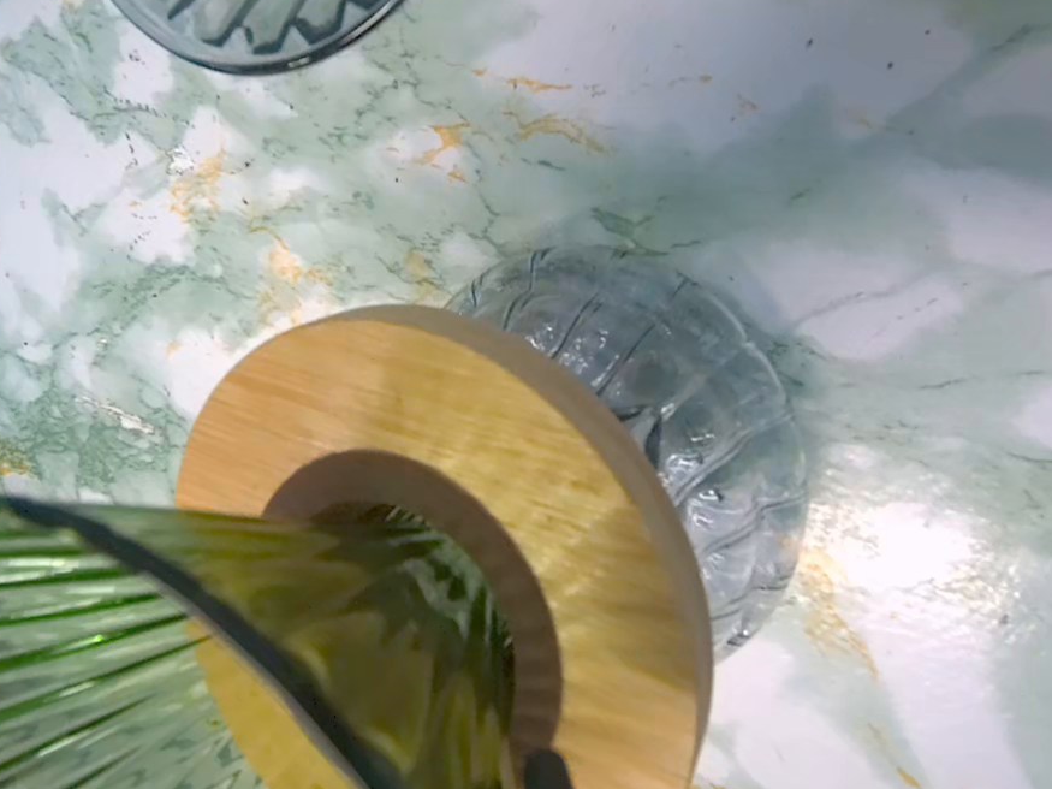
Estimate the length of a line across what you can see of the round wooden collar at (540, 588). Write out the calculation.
Real size ≈ 8.5 cm
Opposite edges: (267, 342), (702, 734)
Size in pixels = √((702 - 267)² + (734 - 342)²) = 586 px
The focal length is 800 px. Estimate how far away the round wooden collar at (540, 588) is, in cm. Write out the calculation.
Distance from the camera = focal length × real size / size in pixels = 800 × 8.5 / 586 = 11.6 cm
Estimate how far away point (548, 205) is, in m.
0.220
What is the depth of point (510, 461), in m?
0.115
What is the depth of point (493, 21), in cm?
21.6
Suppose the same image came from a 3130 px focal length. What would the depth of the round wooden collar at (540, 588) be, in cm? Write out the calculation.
Distance from the camera = focal length × real size / size in pixels = 3130 × 8.5 / 586 = 45.4 cm
